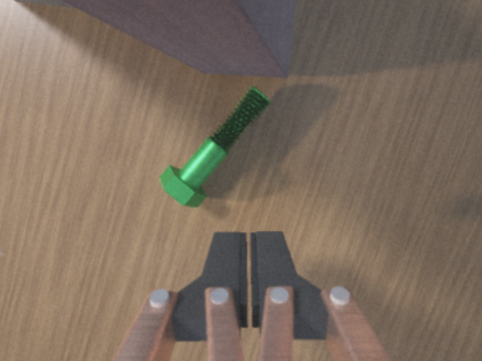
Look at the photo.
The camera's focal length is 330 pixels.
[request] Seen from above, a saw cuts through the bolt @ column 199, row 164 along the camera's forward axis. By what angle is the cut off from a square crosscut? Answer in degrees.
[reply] 49 degrees.
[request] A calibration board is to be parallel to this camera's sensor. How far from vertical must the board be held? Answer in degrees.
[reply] 81 degrees.
